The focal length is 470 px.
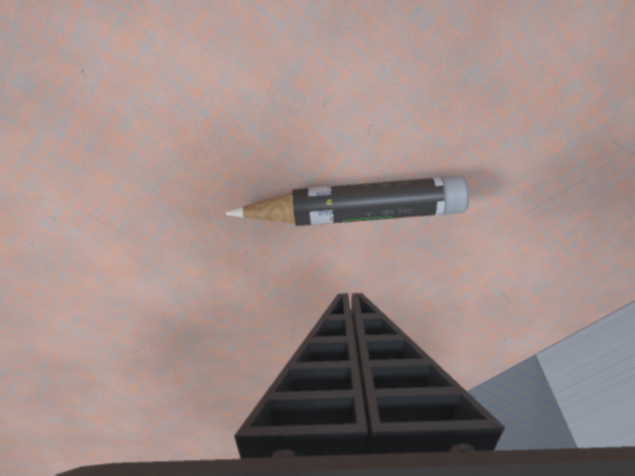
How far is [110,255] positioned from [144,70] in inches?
3.73

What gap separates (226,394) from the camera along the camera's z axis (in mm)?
300

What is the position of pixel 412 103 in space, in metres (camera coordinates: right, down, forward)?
(0.035, -0.050, 0.173)

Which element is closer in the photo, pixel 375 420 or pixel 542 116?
pixel 375 420

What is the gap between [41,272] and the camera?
0.225 meters

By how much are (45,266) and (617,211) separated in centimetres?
26.7

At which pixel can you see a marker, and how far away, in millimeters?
[363, 201], 185 millimeters

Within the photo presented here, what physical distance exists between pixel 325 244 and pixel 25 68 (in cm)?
13.5

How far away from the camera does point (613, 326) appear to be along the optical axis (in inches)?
49.19

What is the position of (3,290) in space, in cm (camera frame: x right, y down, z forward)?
(-15.7, 2.6, 23.3)

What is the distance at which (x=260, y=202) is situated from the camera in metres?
0.192

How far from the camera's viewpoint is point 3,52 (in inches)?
6.21

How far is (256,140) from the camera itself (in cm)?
18.2

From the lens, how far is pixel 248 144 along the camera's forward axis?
183mm

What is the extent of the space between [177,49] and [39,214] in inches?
3.99

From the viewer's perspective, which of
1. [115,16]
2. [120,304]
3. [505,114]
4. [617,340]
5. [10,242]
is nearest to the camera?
[115,16]

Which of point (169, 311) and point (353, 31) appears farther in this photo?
point (169, 311)

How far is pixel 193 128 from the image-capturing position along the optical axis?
178 mm
